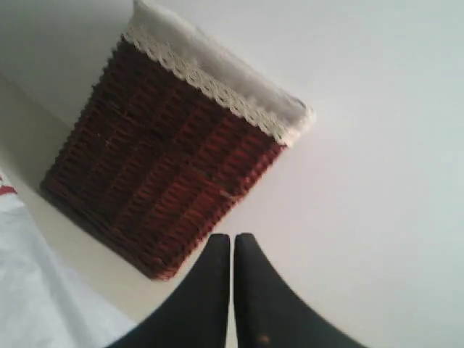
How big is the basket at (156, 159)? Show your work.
Actual size ≈ 26.1 cm
Edges: (91, 96), (228, 210)
Apparent size = sqrt((228 - 91)^2 + (210 - 96)^2) = 178 px
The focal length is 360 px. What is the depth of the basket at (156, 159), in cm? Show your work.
Distance from the camera = focal length * actual size / apparent size = 360 * 26.1 / 178 = 52.8 cm
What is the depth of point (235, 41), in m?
0.67
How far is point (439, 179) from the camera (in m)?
0.64
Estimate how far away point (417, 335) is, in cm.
71.5
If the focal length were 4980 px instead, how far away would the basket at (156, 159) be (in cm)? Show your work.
Distance from the camera = focal length * actual size / apparent size = 4980 * 26.1 / 178 = 730.2 cm
